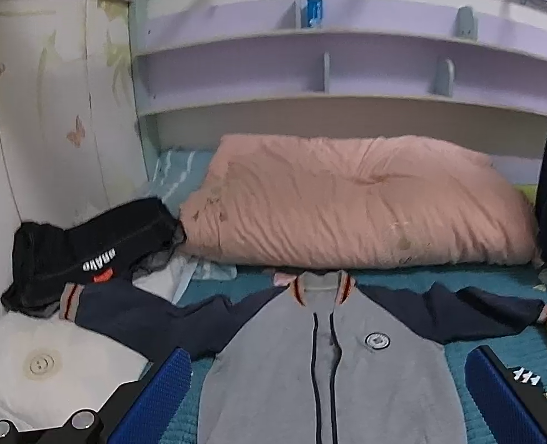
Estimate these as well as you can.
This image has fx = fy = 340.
the depth at the point at [328, 40]?
(a) 190.7 centimeters
(b) 118.4 centimeters
Answer: b
Between the point at [162, 108] and the point at [328, 40], how far is it?
(a) 32.1 centimeters
(b) 14.6 centimeters
(c) 70.3 centimeters
(d) 154.2 centimeters
Answer: c
Tell me the distance from the viewpoint to the point at [103, 223].
(a) 89.2 centimeters
(b) 47.4 centimeters
Answer: a
